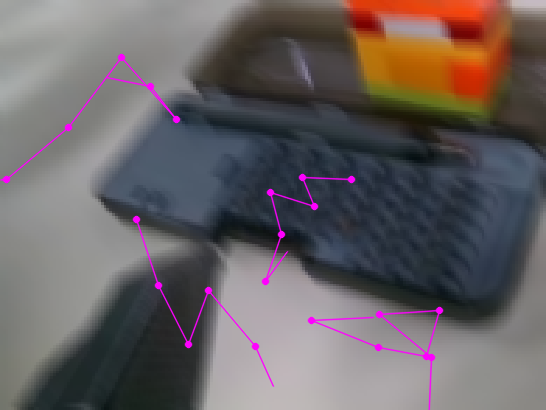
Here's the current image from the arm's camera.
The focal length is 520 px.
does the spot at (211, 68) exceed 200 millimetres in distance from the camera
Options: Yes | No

Yes

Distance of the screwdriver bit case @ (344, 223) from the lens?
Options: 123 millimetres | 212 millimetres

212 millimetres

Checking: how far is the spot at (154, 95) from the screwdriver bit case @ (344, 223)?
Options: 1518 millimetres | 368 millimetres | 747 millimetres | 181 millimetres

181 millimetres

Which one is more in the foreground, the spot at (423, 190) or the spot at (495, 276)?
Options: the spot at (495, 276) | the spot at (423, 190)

the spot at (495, 276)

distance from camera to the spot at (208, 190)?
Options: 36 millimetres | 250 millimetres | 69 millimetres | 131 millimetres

250 millimetres

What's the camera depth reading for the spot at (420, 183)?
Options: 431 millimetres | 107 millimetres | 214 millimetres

214 millimetres

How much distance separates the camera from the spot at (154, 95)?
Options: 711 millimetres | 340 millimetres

340 millimetres

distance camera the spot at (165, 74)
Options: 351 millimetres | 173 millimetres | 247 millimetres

351 millimetres

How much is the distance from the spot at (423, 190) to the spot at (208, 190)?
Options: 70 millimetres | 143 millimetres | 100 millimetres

100 millimetres

